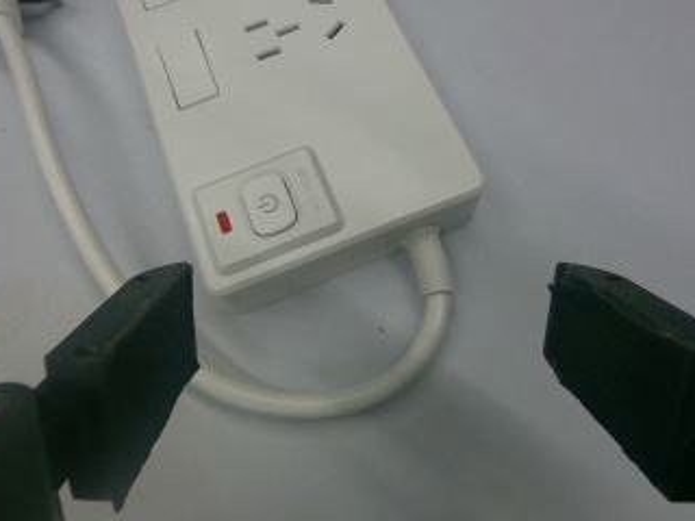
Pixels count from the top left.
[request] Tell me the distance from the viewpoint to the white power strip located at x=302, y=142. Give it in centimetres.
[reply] 14.1 centimetres
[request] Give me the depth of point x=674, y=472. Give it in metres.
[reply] 0.070 metres
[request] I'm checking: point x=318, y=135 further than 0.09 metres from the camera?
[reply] yes
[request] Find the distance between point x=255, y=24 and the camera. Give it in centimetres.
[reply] 15.6 centimetres
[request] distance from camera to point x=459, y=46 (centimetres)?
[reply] 17.7 centimetres
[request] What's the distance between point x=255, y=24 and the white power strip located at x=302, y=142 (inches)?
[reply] 1.9 inches
